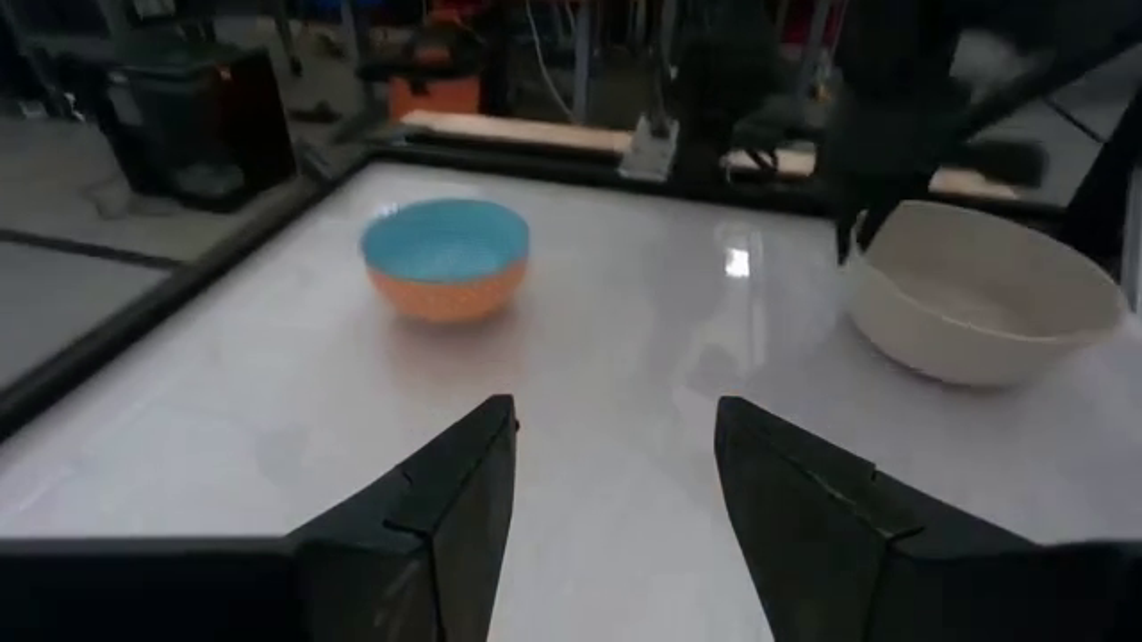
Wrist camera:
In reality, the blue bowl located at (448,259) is 0.12m wide.
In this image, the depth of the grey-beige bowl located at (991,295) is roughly 0.46m.
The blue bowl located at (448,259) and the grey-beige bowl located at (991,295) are 0.44m apart.
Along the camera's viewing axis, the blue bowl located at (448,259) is 0.47m out.
